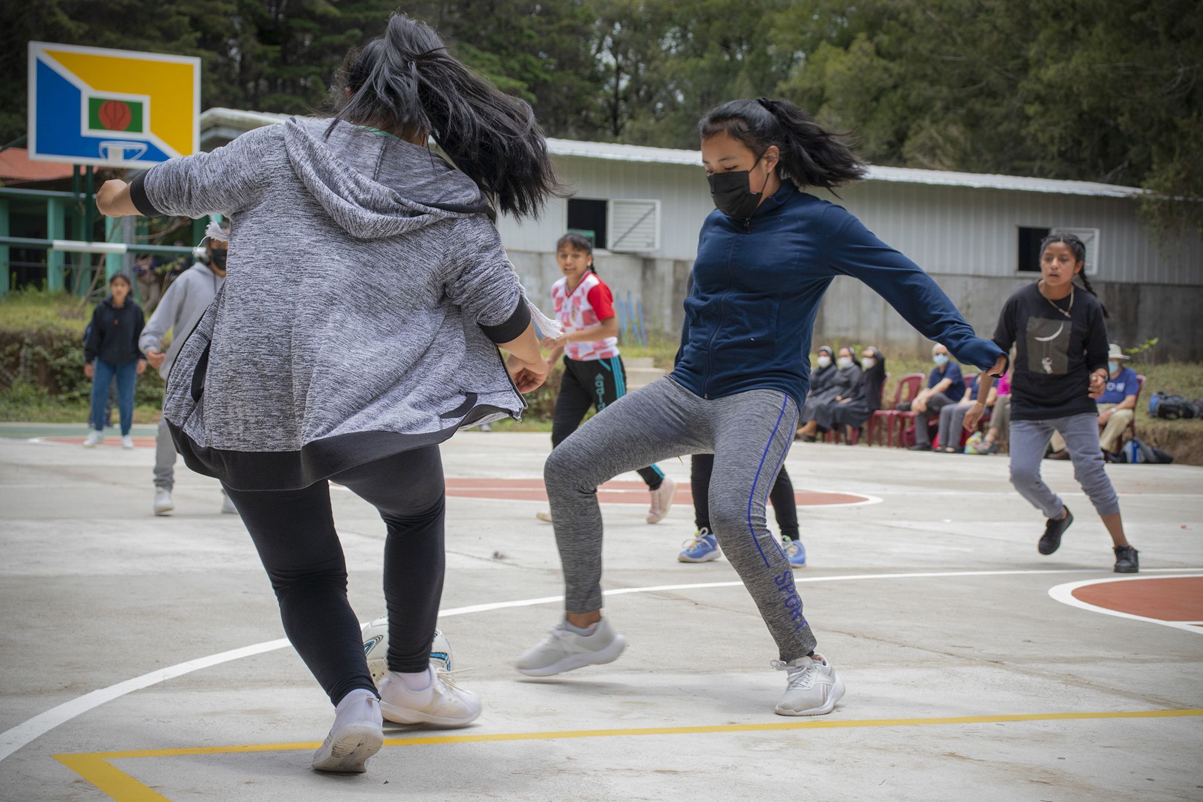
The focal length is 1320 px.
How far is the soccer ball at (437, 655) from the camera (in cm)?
372.3
